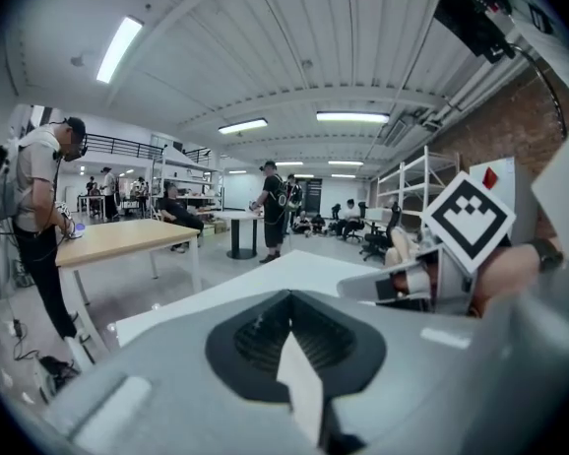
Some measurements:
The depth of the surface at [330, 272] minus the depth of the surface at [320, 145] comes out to -3.12 m.
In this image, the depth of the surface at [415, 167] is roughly 1.91 m.
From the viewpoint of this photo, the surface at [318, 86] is 1.56 m away.
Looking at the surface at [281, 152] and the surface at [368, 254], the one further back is the surface at [281, 152].
